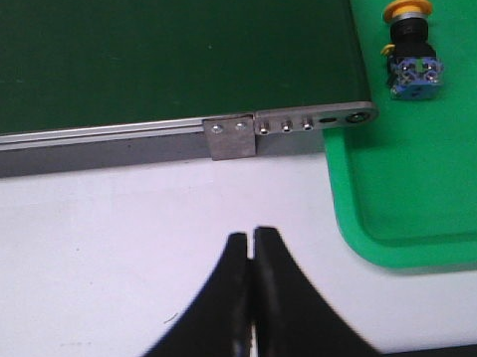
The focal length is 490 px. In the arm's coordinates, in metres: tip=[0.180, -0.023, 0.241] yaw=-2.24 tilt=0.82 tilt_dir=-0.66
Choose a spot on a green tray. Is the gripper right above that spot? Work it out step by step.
Green tray: at (457, 178)
Spot straight below the gripper: (267, 337)
Error right in the picture ~ 0.143 m
Error up in the picture ~ 0.105 m
Picture right, in the arm's axes = (cos(yaw), sin(yaw)) = (cos(-2.24), sin(-2.24)) = (-0.620, -0.784)
Picture up, in the arm's axes = (-sin(yaw), cos(yaw)) = (0.784, -0.620)
Move = error right * picture right + error up * picture up = 0.143 * (-0.620, -0.784) + 0.105 * (0.784, -0.620) = (-0.006, -0.177) m
Goal = tip + move = (0.180, -0.023) + (-0.006, -0.177) = (0.174, -0.200) m
Length of the move = sqrt((-0.006)**2 + (-0.177)**2) = 0.177 m
Lined up (within 0.02 m)? 0.177 >= 0.02, so no
